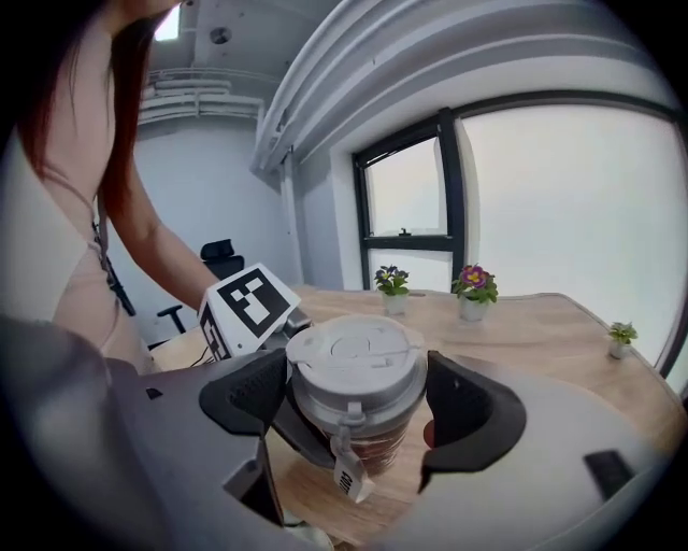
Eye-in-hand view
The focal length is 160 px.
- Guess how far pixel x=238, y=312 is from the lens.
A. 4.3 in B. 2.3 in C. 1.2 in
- A. 4.3 in
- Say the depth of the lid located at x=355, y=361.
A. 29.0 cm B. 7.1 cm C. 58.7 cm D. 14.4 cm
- B. 7.1 cm
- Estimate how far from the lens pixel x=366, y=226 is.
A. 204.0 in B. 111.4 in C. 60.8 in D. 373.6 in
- C. 60.8 in
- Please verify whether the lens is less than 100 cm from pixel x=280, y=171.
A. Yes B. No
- B. No
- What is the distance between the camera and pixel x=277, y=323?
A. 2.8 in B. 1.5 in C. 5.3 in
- C. 5.3 in
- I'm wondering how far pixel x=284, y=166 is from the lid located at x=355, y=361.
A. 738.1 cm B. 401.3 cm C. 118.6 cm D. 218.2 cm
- D. 218.2 cm
